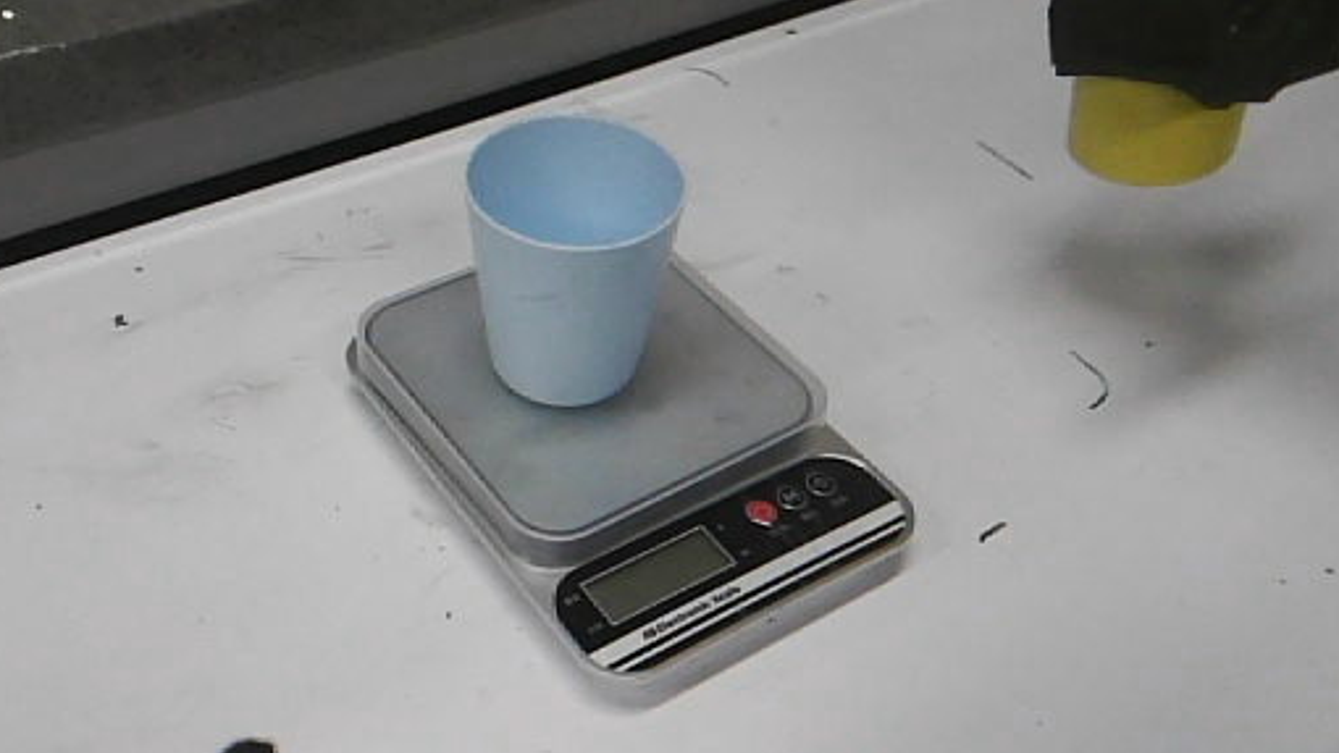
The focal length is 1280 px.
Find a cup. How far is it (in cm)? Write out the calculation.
Position in the image: (578, 200)
Opposite edges: (576, 116), (576, 405)
Span in pixels = 405 − 116 = 289 px
Actual span ≈ 10.1 cm
Depth = focal length × actual span ÷ span in pixels = 1280 × 10.1 ÷ 289 = 44.7 cm
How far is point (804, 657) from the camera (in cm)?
45.5
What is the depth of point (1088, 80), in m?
0.497
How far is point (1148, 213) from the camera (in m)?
0.640
